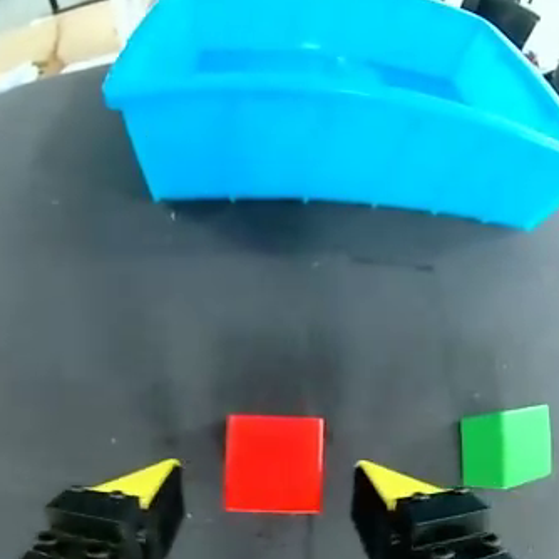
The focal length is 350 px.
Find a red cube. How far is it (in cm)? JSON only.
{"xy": [273, 476], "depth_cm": 9.9}
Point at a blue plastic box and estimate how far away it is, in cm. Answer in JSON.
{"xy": [261, 82], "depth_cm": 9.4}
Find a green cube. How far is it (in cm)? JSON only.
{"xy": [507, 451], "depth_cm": 10.3}
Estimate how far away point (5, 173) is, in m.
0.160
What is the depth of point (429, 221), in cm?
16.3
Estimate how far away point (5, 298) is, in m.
0.137
